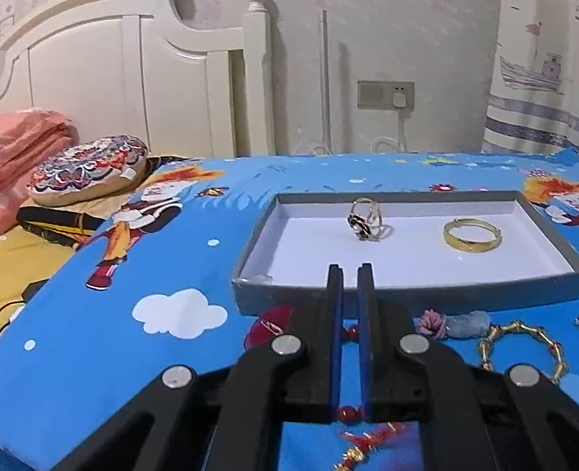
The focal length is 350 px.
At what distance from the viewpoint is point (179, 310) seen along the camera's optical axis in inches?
11.40

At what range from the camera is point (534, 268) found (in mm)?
275

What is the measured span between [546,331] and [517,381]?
214 mm

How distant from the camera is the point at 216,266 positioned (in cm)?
34.6

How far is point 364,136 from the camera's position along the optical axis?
106.3cm

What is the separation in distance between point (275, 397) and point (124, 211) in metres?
0.465

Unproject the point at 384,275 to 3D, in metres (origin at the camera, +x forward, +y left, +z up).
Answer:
(0.304, -0.082, -0.036)

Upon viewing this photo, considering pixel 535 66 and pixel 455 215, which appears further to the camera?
pixel 535 66

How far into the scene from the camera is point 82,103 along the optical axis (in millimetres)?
1109

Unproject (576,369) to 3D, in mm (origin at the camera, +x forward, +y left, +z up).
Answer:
(172, -190, -103)

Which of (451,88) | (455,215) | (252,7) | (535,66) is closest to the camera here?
(455,215)

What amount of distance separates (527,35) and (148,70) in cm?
111.9

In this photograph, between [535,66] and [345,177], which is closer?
[345,177]

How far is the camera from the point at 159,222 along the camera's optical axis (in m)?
0.440

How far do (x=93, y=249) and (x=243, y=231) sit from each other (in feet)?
0.622

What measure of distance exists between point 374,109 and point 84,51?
1068 millimetres

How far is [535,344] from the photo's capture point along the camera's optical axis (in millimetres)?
203

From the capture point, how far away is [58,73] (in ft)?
3.476

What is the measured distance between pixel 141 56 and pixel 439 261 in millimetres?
1123

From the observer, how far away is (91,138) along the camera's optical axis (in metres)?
1.172

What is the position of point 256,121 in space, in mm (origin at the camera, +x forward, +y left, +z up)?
(1038, 106, 341)

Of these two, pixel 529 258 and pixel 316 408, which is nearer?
pixel 316 408

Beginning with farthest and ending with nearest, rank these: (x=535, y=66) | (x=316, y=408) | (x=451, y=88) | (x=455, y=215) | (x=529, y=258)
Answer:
(x=451, y=88), (x=535, y=66), (x=455, y=215), (x=529, y=258), (x=316, y=408)
